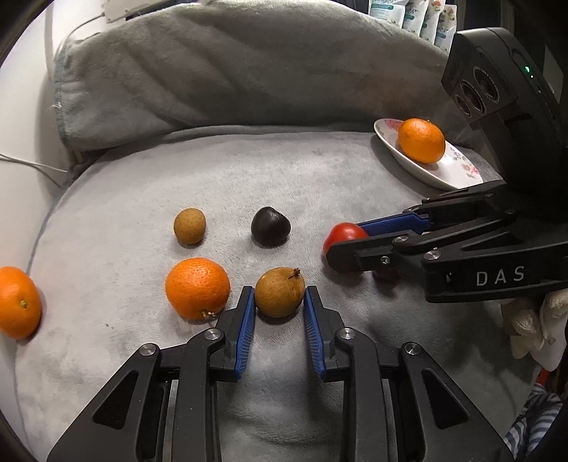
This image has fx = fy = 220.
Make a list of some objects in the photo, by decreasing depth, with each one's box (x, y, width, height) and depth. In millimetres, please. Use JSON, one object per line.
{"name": "white floral plate", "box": [374, 119, 109, 71], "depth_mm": 240}
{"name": "black round fruit", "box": [251, 206, 40, 41], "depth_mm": 146}

